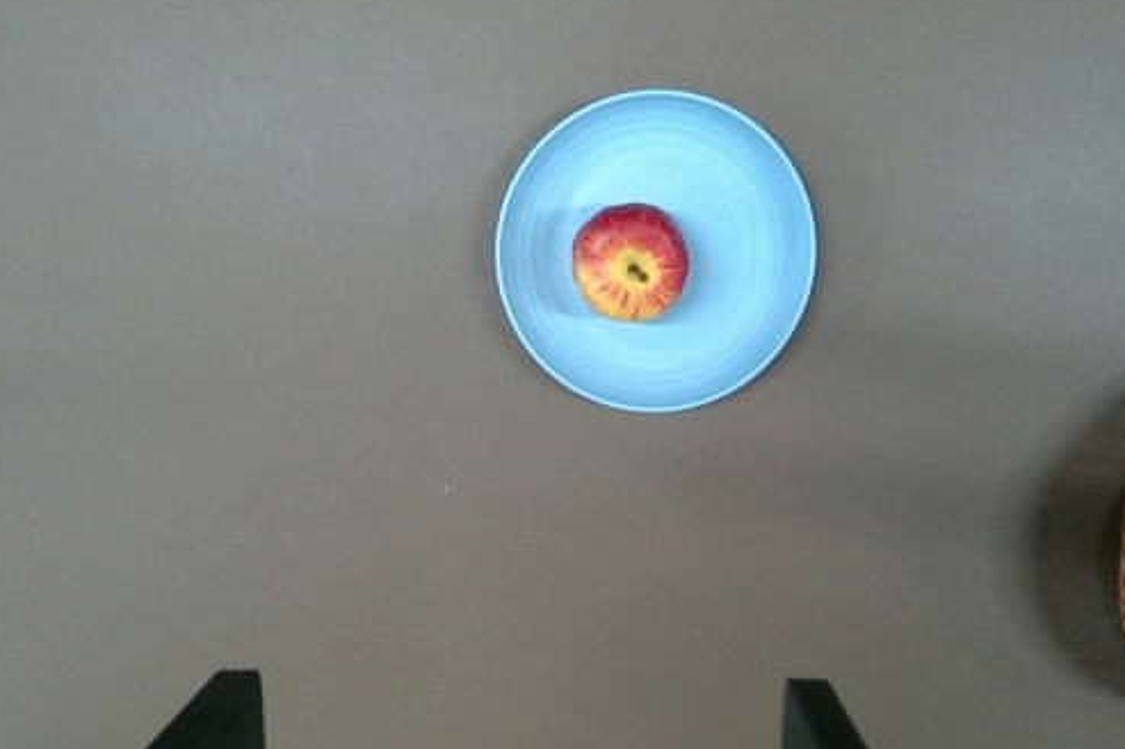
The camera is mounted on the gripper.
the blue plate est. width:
199 millimeters
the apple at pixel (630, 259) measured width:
67 millimeters
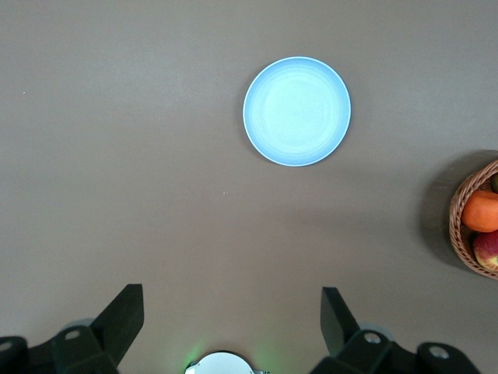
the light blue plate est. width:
199 millimeters
